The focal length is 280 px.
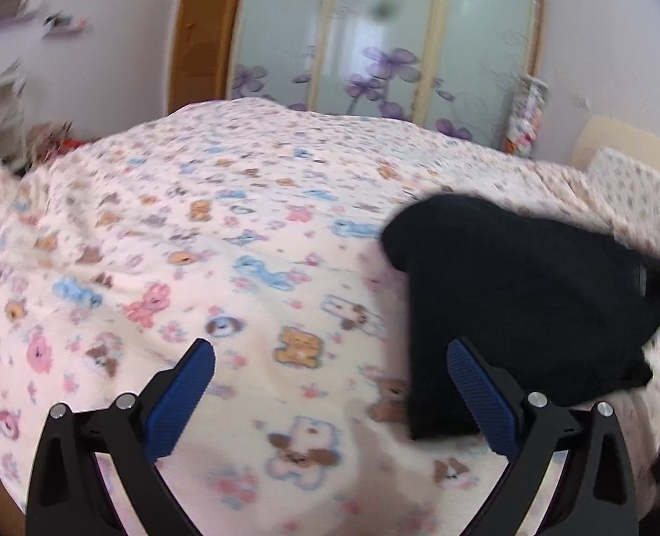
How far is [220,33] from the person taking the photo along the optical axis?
1580mm

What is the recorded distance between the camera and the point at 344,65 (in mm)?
1753

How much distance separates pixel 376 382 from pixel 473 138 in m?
2.392

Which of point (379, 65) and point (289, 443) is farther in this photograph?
point (379, 65)

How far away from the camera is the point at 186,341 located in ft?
0.530

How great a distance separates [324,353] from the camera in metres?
0.175

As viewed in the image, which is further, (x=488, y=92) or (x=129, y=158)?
(x=488, y=92)

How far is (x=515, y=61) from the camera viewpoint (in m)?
1.464

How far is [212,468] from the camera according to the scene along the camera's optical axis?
0.092 m

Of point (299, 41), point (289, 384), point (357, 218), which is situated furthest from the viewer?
point (299, 41)

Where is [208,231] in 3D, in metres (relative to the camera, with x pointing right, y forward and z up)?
(-0.135, 0.294, 0.040)

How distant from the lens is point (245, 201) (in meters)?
0.337

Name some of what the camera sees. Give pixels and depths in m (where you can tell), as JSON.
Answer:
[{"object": "bedspread", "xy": [241, 247], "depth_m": 0.243}, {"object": "pants", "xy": [517, 294]}, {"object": "wardrobe", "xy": [379, 54], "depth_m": 1.666}]

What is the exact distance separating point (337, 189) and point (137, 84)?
2.999 meters

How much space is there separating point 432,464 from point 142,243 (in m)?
0.290

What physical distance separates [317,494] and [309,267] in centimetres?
18.3

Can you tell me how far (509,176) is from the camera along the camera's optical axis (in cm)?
82.4

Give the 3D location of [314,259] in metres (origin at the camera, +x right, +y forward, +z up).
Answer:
(-0.015, 0.276, 0.008)
